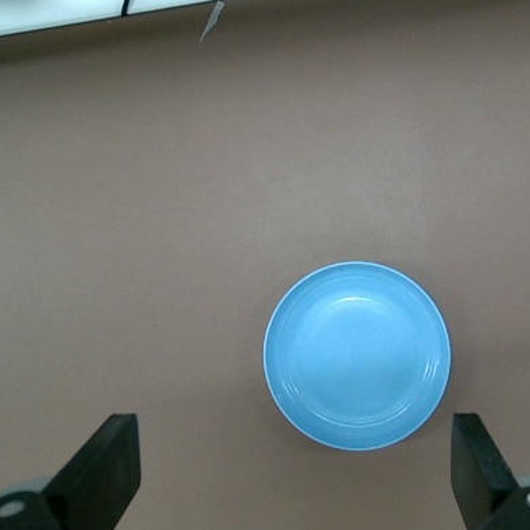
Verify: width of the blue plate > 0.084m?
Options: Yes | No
Yes
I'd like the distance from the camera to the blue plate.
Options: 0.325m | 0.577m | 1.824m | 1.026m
0.577m
